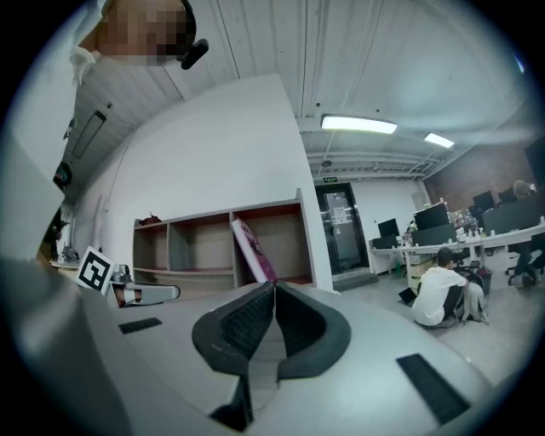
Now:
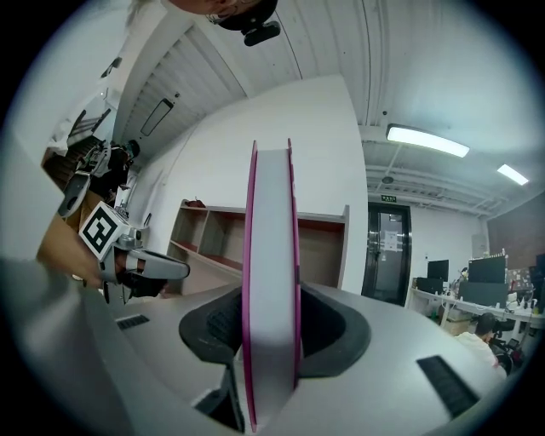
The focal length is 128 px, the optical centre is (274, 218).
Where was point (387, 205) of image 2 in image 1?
[330, 186]
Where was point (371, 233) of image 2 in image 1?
[322, 213]
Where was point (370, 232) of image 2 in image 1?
[321, 212]
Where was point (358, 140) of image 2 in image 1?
[297, 132]
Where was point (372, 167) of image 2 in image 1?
[311, 154]
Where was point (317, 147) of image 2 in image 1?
[261, 143]
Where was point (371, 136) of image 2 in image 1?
[307, 127]
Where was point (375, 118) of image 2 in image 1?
[309, 111]
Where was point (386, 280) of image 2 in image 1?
[346, 249]
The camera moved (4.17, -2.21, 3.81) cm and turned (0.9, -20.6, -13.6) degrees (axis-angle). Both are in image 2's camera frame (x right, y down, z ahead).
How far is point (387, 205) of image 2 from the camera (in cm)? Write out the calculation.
Match in image 1: (330, 186)
Lens distortion: too large to triangulate
Estimated depth ≈ 261.5 cm
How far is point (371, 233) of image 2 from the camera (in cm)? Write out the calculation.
Match in image 1: (322, 213)
Lens distortion: too large to triangulate
Estimated depth ≈ 264.7 cm
